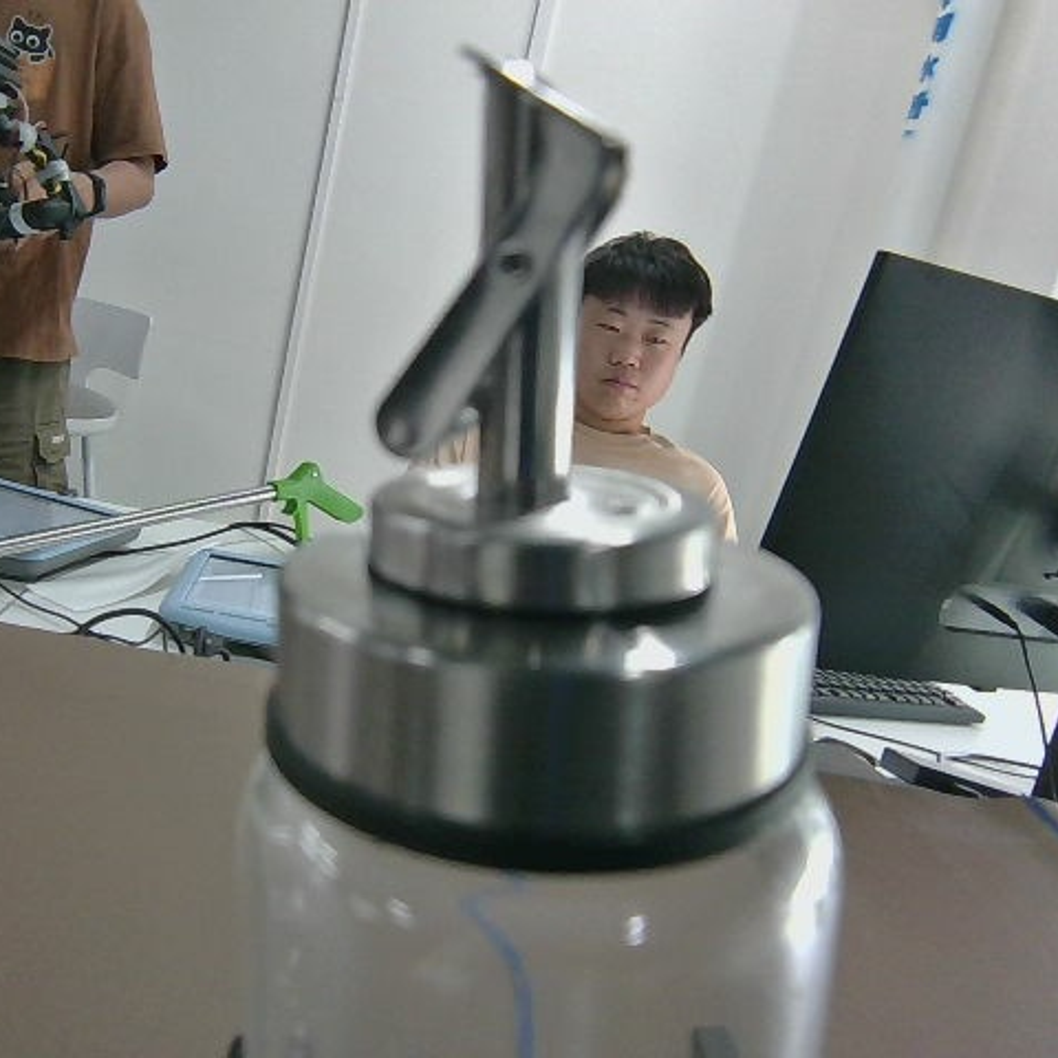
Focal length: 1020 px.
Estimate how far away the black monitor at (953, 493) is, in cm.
79.6
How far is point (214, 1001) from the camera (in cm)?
37.3
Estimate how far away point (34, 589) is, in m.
0.982
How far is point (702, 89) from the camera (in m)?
2.411
